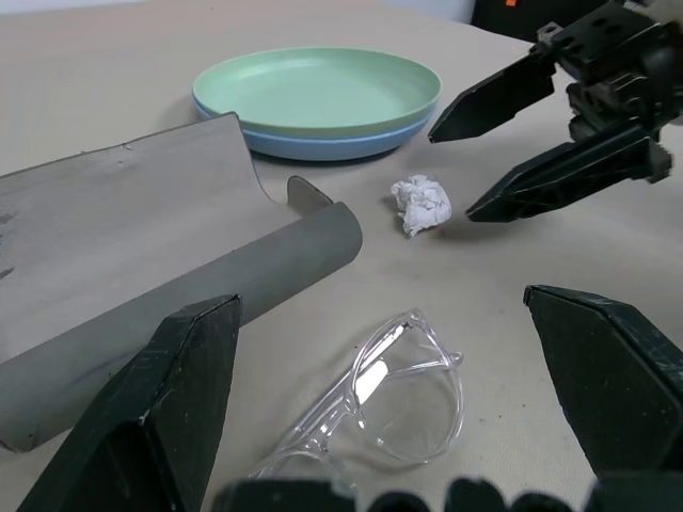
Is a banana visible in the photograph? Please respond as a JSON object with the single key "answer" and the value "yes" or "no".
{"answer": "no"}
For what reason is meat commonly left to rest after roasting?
Resting allows the meat to retain more of its juices when it is carved.
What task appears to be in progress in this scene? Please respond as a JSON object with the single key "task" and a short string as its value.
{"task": "robotic manipulation of objects on a tabletop, though the exact goal is unclear"}
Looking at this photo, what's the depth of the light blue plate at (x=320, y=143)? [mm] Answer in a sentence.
It's about 259mm away.
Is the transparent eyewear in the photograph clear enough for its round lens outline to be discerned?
Yes, the round outline of the lens is clearly discernible.
